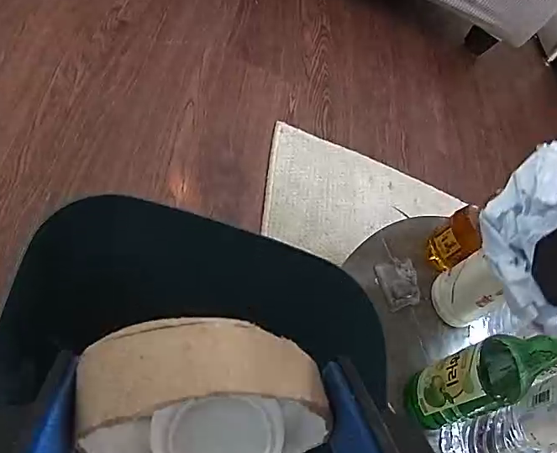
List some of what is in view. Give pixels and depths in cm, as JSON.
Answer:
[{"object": "white plastic lid", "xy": [214, 446], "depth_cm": 9.8}, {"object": "beige rug", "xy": [334, 190], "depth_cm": 77.2}, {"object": "brown cardboard tape roll", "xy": [200, 371], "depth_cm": 9.5}, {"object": "open dark green trash bin", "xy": [175, 266], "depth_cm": 34.1}]

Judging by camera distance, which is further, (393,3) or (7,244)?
(393,3)

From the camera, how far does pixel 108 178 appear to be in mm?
620

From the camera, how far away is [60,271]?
0.306 meters

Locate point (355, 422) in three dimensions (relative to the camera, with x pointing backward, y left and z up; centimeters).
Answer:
(-9.7, -1.6, -3.8)

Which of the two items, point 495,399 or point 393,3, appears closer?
point 495,399

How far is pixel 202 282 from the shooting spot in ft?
1.172

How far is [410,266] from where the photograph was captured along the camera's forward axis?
568 mm

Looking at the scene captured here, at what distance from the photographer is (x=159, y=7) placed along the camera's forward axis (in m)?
0.826

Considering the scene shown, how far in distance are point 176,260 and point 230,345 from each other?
24.4 centimetres

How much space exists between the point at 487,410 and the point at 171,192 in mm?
451

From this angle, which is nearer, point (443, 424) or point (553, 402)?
point (553, 402)

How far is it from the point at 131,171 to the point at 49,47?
0.253 meters

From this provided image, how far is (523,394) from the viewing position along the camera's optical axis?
1.279 ft

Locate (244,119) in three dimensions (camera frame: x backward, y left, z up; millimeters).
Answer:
(-768, 49, 161)

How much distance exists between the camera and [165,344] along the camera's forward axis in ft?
0.319

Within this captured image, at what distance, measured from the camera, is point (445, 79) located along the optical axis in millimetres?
1104

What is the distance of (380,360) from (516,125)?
41.22 inches
